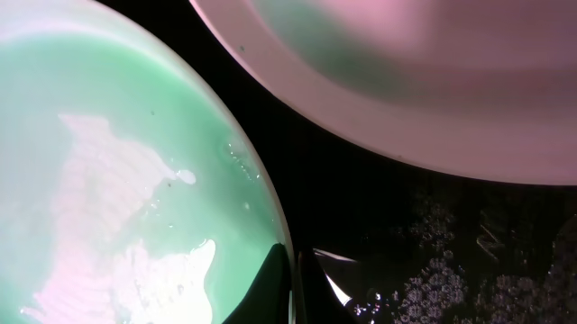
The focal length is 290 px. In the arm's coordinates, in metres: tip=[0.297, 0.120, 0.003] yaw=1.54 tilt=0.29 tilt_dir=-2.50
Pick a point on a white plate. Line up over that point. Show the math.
White plate: pixel (407, 73)
Where the gripper would land: (289, 256)
Offset right in the picture ≈ 0.034 m
Offset up in the picture ≈ 0.061 m
Picture right, in the arm's axes = (cos(yaw), sin(yaw)) = (cos(1.54), sin(1.54)) = (0.031, 1.000)
Picture up, in the arm's axes = (-sin(yaw), cos(yaw)) = (-1.000, 0.031)
Move = offset right × picture right + offset up × picture up = 0.034 × (0.031, 1.000) + 0.061 × (-1.000, 0.031) = (-0.060, 0.036) m
Target = tip + move = (0.297, 0.120) + (-0.060, 0.036) = (0.237, 0.156) m
Length of the move = √((-0.060)² + 0.036²) = 0.070 m
Lined up before the move (within 0.02 m)? 0.070 ≥ 0.02, so no
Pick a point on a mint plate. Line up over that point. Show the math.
Mint plate: pixel (118, 180)
Where the gripper would land: (289, 256)
Offset right in the picture ≈ -0.068 m
Offset up in the picture ≈ 0.023 m
Picture right, in the arm's axes = (cos(yaw), sin(yaw)) = (cos(1.54), sin(1.54)) = (0.031, 1.000)
Picture up, in the arm's axes = (-sin(yaw), cos(yaw)) = (-1.000, 0.031)
Move = offset right × picture right + offset up × picture up = -0.068 × (0.031, 1.000) + 0.023 × (-1.000, 0.031) = (-0.025, -0.067) m
Target = tip + move = (0.297, 0.120) + (-0.025, -0.067) = (0.272, 0.053) m
Length of the move = √((-0.025)² + (-0.067)²) = 0.072 m
Lined up before the move (within 0.02 m)? 0.072 ≥ 0.02, so no
